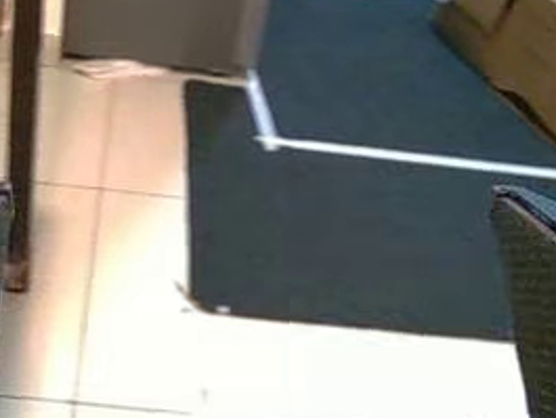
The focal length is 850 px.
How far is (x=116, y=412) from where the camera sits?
112.2cm

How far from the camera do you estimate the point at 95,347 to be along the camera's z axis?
1.20m

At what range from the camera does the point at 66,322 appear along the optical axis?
1230 millimetres

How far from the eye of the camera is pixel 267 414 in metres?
1.18

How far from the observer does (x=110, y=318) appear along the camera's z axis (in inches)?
49.38

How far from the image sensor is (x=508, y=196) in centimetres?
11.3
